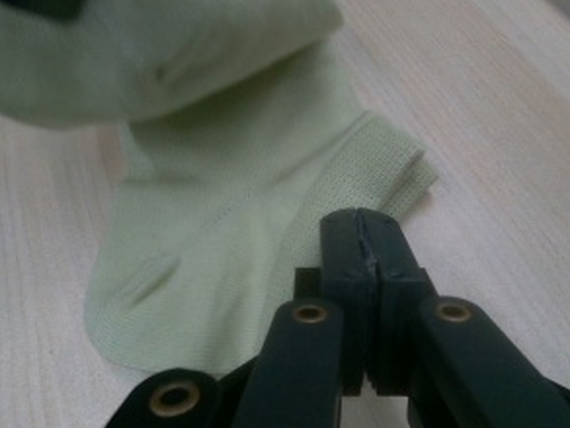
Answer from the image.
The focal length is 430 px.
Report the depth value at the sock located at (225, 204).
12.4 cm or so.
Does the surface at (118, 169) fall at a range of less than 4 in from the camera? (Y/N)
N
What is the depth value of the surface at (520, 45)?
13.8 cm, roughly.
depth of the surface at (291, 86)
Looks like 13.9 cm.
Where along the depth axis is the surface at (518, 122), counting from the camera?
12.6 cm.
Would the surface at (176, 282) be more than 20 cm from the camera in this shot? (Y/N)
N
